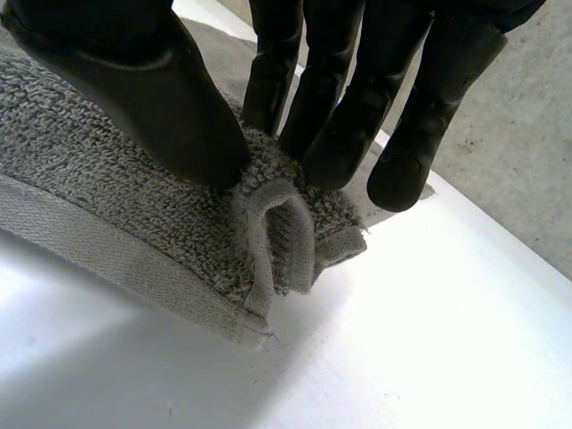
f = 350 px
Estimate the camera's range to the spot at column 559, row 128. [centimetres] Just the number.
54.8

Estimate the camera's range to the spot at column 513, row 196. [centimetres] Just the number.
59.8

Estimate the camera's range to the spot at column 483, row 122. [centimetres] Just the number.
60.3

Estimate the camera's range to the spot at column 512, row 186. [centimetres] Just the number.
59.6

Estimate the camera's range to the spot at column 475, row 132. [centimetres] Just the number.
61.2

Estimate the camera's range to the spot at column 517, row 238. [centimetres] Just the number.
60.5

Estimate depth: the spot at column 541, row 128. [centimetres] Just the number.
56.0

